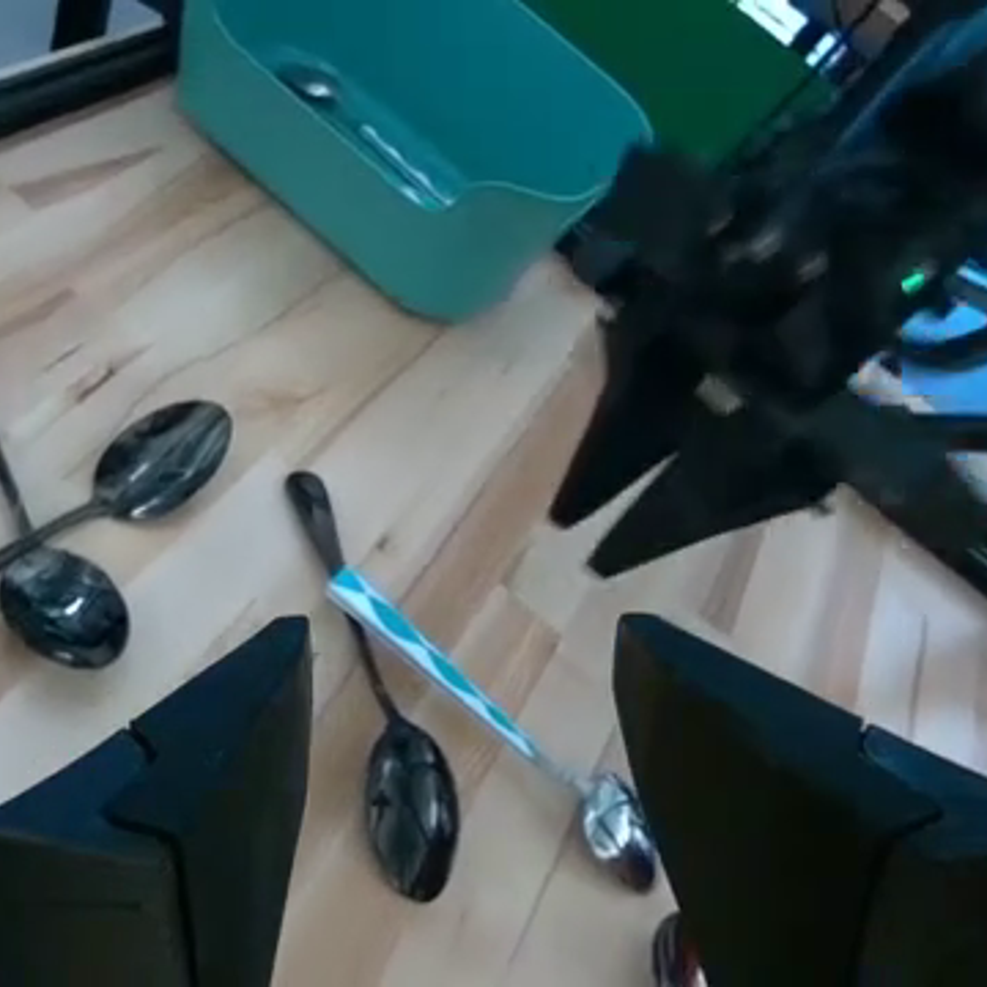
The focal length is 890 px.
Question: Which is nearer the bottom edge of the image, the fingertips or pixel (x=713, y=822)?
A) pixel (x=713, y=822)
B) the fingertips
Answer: A) pixel (x=713, y=822)

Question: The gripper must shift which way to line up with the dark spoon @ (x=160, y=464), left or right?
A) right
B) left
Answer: B) left

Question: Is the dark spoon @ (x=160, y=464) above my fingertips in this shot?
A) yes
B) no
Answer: A) yes

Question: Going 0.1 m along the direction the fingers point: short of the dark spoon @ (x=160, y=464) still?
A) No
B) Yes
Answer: B) Yes

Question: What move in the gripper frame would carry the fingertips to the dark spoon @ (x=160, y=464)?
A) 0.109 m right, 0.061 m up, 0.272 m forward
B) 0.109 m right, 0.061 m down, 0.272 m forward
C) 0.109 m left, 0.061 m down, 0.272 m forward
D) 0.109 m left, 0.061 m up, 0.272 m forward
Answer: C) 0.109 m left, 0.061 m down, 0.272 m forward

